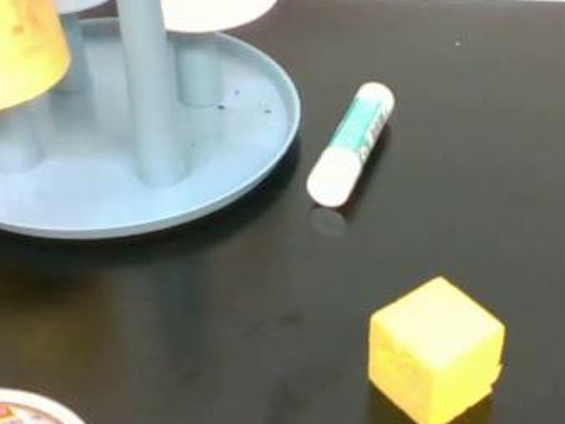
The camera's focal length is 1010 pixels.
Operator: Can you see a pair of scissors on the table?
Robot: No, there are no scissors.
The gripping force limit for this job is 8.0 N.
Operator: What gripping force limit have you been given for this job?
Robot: My gripping force limit is 8.0 N.
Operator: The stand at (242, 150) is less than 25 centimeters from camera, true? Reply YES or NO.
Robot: NO
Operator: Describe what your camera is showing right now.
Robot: A dark table holds a yellow cube, a white and green tube like a glue stick, and a pale blue-grey stand with a round base and upright posts, partly out of view.
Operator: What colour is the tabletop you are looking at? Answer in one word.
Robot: Black
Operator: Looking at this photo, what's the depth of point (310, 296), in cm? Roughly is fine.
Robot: 46
